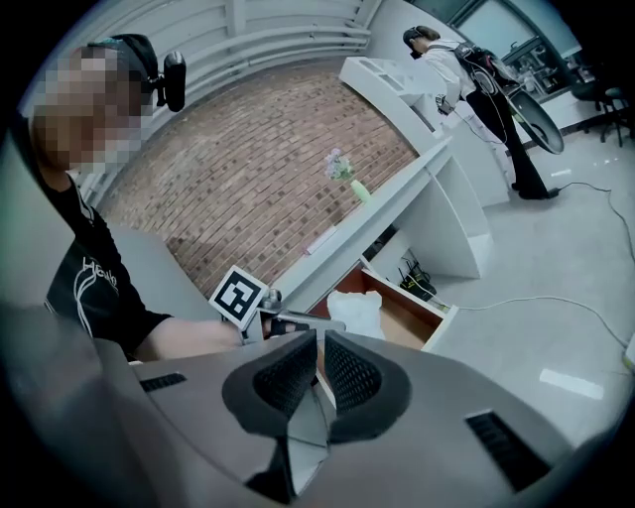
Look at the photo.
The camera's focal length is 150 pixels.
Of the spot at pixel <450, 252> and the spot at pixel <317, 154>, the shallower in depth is the spot at pixel <450, 252>.
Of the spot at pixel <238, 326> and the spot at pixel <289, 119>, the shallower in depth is the spot at pixel <238, 326>.
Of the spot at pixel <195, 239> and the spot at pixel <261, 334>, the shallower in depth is the spot at pixel <261, 334>.
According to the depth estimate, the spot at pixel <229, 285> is 181 mm from the camera.
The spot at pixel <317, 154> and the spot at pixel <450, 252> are 1168 mm apart.
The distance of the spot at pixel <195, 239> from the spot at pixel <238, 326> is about 1041 mm.
